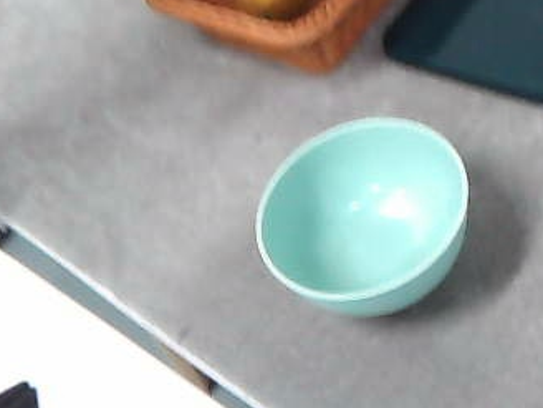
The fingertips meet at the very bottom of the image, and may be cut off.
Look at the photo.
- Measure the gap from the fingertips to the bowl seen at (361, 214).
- Something like 0.34 meters.
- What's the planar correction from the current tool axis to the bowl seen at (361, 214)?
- You'd move 0.03 meters to the right and 0.09 meters down.
